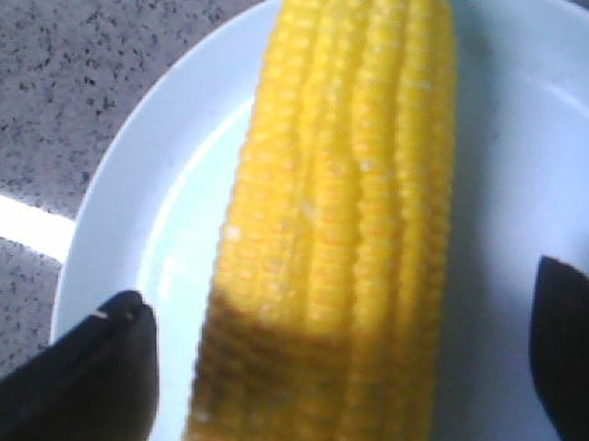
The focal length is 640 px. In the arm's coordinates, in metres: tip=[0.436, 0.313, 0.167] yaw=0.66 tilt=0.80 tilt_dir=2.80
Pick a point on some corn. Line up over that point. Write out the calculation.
Corn: pixel (315, 383)
Spot straight below the gripper: (351, 333)
Error right in the picture ≈ -0.004 m
Error up in the picture ≈ -0.008 m
Picture right, in the arm's axes = (cos(yaw), sin(yaw)) = (cos(0.66), sin(0.66)) = (0.790, 0.613)
Picture up, in the arm's axes = (-sin(yaw), cos(yaw)) = (-0.613, 0.790)
Move = error right * picture right + error up * picture up = -0.004 * (0.790, 0.613) + (-0.008) * (-0.613, 0.790) = (0.002, -0.009) m
Goal = tip + move = (0.436, 0.313) + (0.002, -0.009) = (0.438, 0.304) m
Length of the move = sqrt(0.002^2 + (-0.009)^2) = 0.009 m
Already lined up (within 0.02 m)? 0.009 < 0.02, so yes
